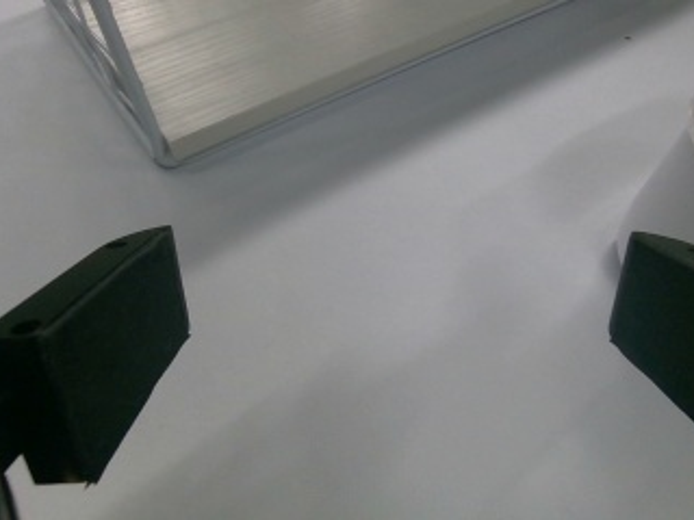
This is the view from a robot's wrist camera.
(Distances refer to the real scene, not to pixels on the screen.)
[INFO] point (46, 306) distance from point (467, 499): 10.7 centimeters
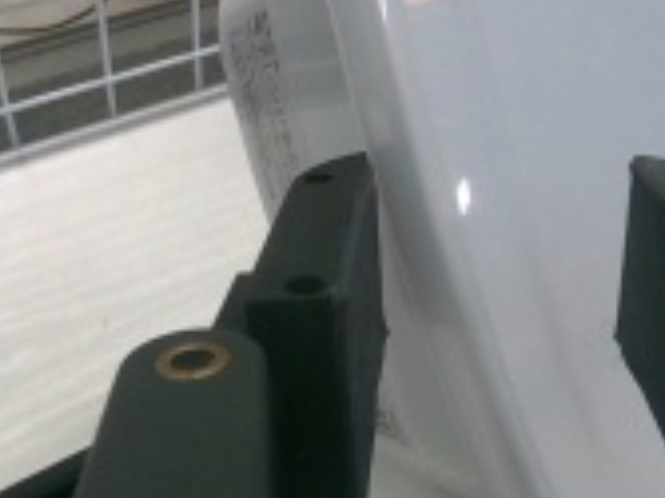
[INFO] point (443, 233) distance from point (388, 53): 2.3 centimeters
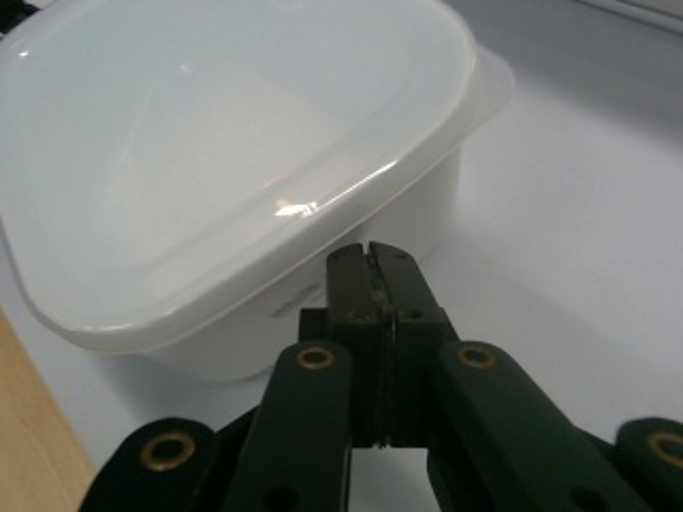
[INFO] point (560, 235) distance from point (549, 216): 0.7 centimeters
